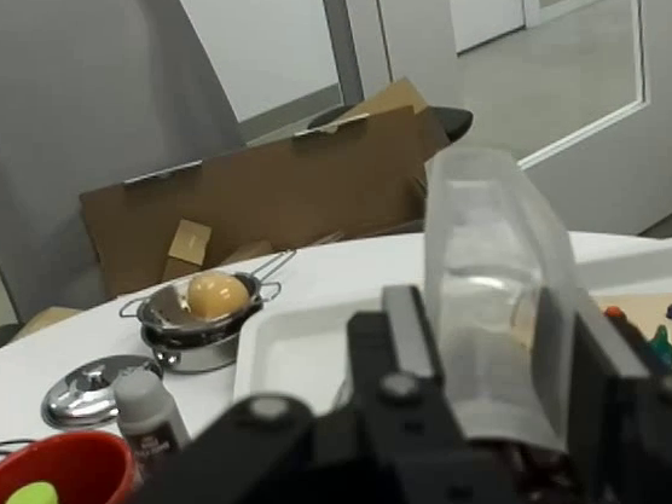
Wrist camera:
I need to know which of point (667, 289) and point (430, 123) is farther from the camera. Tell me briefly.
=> The farther one is point (430, 123).
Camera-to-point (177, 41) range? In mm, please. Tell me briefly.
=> It's 1233 millimeters away.
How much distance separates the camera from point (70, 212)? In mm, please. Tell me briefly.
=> 1109 millimeters, roughly.
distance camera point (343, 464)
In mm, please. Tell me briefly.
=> Estimated at 119 millimeters.
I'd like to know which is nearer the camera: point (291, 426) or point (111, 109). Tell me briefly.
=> It looks like point (291, 426) is nearer.
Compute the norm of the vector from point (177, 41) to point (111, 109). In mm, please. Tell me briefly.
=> My estimate is 152 millimeters.
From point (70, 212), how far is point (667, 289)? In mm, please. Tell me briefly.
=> Just about 740 millimeters.
